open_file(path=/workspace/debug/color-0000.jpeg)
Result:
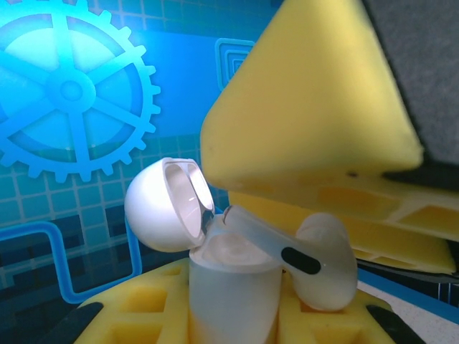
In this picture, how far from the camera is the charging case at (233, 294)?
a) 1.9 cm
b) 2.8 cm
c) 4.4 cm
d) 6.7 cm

d

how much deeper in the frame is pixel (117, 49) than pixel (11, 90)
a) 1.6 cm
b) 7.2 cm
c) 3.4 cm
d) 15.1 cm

b

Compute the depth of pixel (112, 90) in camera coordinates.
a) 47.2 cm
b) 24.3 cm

a

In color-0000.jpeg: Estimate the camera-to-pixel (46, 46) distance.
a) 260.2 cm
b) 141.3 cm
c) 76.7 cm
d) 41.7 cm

d

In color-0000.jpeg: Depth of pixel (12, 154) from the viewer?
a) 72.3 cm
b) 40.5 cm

b

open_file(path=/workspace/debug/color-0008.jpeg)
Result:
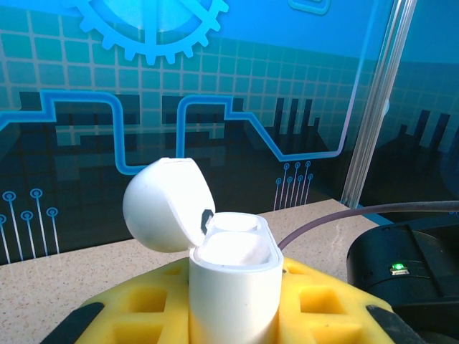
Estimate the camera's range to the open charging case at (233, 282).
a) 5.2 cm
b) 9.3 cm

a

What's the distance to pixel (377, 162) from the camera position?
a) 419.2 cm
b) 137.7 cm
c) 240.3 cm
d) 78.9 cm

d

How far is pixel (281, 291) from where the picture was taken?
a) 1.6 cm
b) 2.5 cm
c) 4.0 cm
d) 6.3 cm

d

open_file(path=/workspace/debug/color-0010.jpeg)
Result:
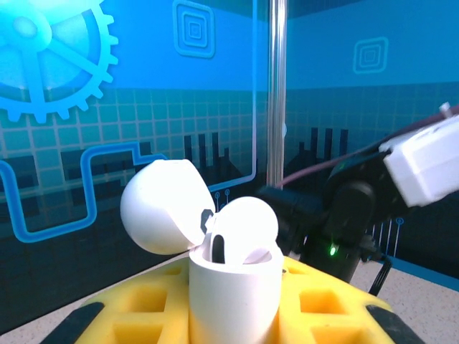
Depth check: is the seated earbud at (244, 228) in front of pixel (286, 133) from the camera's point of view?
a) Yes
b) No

a

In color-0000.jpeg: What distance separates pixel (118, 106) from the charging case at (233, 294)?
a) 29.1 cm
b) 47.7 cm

b

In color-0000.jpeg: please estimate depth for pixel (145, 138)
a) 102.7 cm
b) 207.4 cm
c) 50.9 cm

c

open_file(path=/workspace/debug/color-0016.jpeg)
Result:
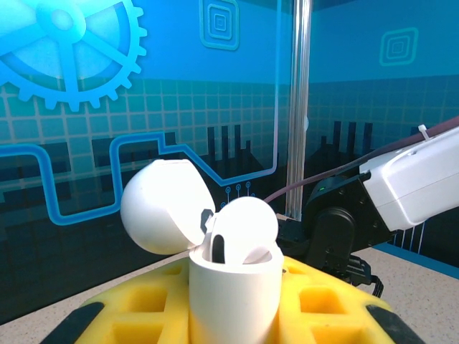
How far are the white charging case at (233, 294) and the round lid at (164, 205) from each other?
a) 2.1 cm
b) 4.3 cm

a

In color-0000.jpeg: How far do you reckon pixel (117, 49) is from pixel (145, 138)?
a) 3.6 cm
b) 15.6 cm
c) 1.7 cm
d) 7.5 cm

b

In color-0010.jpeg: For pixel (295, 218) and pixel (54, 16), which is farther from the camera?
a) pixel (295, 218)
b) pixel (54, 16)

b

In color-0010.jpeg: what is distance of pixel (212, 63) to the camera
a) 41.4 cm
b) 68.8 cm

b

